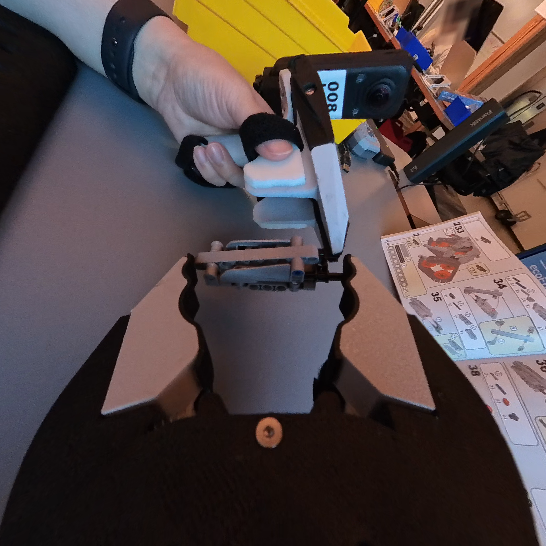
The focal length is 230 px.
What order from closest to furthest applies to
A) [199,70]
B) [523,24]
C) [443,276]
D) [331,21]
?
1. [199,70]
2. [443,276]
3. [331,21]
4. [523,24]

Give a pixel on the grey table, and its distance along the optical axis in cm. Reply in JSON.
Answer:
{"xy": [88, 236], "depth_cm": 14.4}

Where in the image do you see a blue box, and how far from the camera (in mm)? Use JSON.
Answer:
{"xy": [535, 266], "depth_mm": 250}

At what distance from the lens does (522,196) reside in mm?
4534

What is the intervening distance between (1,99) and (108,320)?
141mm

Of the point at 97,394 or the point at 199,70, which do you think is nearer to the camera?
the point at 97,394

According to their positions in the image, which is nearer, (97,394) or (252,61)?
(97,394)

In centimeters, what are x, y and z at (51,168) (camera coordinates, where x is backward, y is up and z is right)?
(-14.8, 6.7, -14.3)

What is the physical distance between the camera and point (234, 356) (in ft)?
0.528

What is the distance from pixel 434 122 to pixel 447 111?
0.349 feet

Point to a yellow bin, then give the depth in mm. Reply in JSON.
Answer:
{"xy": [266, 35], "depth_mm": 268}

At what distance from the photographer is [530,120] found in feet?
15.723

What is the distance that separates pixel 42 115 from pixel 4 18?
0.066 m

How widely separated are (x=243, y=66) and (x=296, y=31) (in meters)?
0.074

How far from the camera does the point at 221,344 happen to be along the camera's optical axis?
160 mm

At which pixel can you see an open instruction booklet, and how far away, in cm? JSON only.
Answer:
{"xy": [472, 295], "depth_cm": 25.4}

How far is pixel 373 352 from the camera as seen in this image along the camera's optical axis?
0.237 ft

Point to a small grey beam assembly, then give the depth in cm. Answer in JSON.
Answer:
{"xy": [257, 266], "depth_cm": 12.8}

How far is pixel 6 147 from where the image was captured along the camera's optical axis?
12.7cm

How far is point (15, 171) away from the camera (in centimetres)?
13.3

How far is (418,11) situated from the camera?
10.215ft

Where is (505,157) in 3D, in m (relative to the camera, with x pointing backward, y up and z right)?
(-2.175, 1.100, 2.205)
